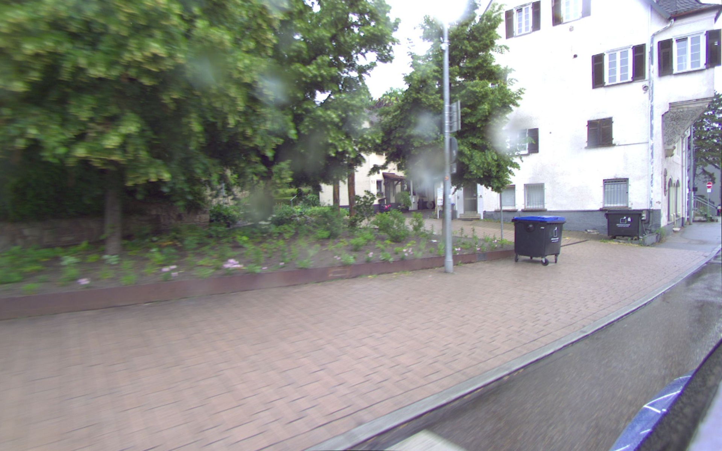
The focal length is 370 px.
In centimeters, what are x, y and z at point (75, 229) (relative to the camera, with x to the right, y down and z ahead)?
(-775, 22, 1031)

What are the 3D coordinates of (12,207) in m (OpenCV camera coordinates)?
(-8.17, -0.31, 8.86)

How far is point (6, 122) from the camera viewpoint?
15.3ft

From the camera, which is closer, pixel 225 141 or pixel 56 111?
pixel 56 111

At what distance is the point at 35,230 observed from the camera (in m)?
9.38

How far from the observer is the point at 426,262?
9.12 meters

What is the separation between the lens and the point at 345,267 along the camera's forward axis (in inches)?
298

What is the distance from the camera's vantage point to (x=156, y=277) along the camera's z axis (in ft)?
18.4

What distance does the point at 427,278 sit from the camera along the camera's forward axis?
7837 millimetres

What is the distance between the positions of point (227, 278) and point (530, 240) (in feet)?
27.0

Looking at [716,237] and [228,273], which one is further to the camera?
[716,237]

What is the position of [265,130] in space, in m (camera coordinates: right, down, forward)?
(-1.63, -1.56, 6.69)

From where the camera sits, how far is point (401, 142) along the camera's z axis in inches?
460

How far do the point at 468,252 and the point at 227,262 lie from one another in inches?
259

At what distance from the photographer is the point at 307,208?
25.7 metres

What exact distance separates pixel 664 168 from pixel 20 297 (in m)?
21.0

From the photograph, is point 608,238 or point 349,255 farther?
point 608,238

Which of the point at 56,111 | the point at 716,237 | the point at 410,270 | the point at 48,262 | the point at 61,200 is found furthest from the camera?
the point at 716,237

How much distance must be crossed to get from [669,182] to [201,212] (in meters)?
21.3

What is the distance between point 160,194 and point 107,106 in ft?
40.7

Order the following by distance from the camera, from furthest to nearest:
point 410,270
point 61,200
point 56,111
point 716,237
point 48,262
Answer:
point 716,237 > point 61,200 > point 410,270 > point 48,262 > point 56,111

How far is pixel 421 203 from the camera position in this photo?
30.2 m

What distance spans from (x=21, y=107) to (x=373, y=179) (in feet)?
70.0
